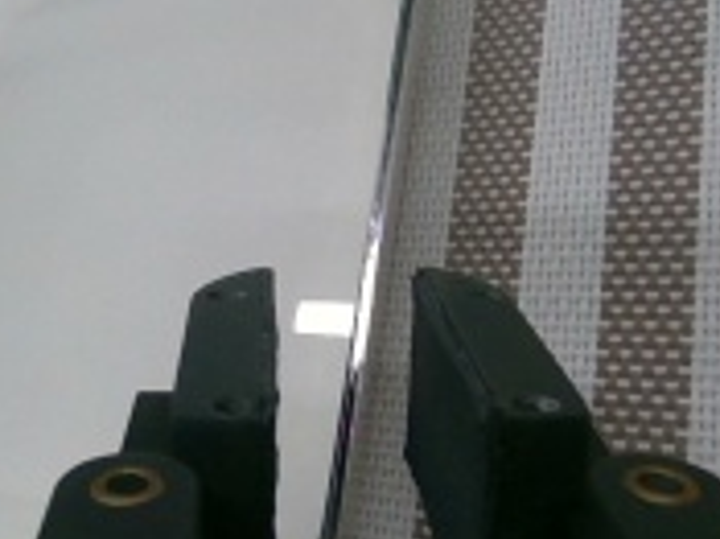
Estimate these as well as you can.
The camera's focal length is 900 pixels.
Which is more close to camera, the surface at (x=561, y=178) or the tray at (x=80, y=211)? The surface at (x=561, y=178)
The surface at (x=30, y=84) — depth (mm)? Around 194 millimetres
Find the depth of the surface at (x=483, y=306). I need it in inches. Around 3 inches
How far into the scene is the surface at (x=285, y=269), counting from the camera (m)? Around 0.14 metres
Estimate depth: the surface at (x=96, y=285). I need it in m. Around 0.16 metres
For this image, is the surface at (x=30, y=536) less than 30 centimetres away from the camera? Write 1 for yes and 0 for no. 1
